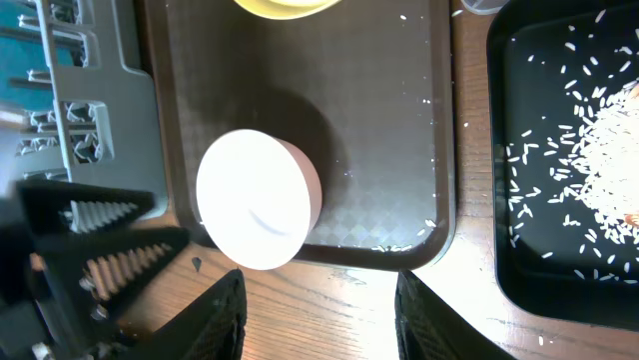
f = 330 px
Input: What is the current distance between the fingertips and the black tray at pixel (542, 285)? (in cm) Round it. Just the number.
Output: 20
